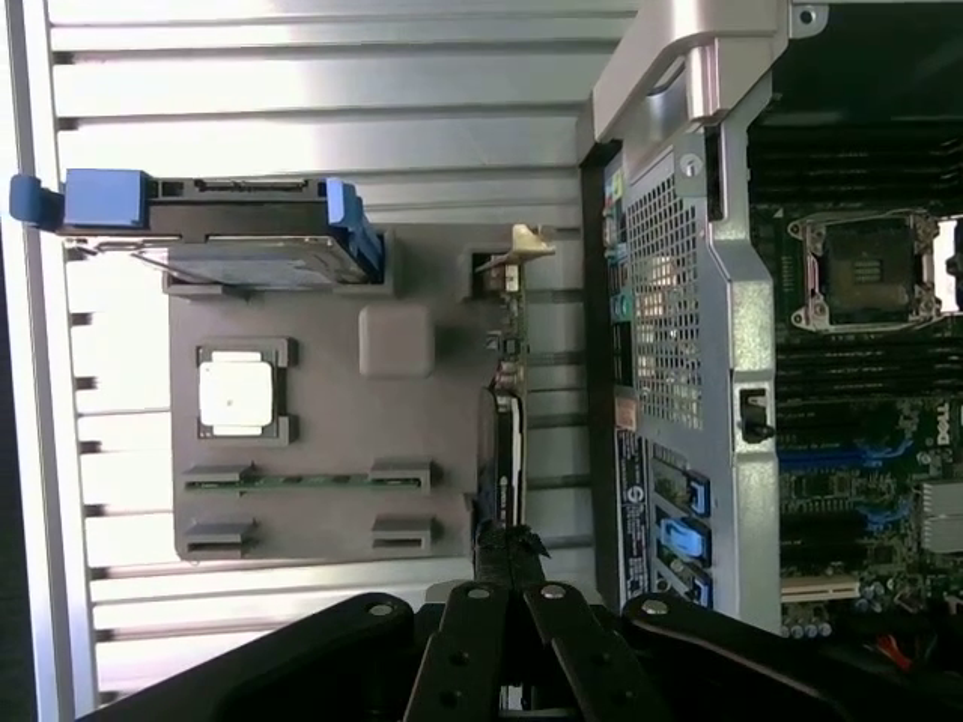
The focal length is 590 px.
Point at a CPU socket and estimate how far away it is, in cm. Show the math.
Location: (867, 269)
Opposite edges: (804, 273), (933, 269)
Size in the image = sqrt((933 - 804)**2 + (273 - 269)**2) = 129 px
Physical size ~ 8.2 cm
Depth = focal length * physical size / size in the image = 590 * 8.2 / 129 = 37.5 cm
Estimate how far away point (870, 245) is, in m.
0.365
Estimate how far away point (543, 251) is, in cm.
25.2
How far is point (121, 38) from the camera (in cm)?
36.2
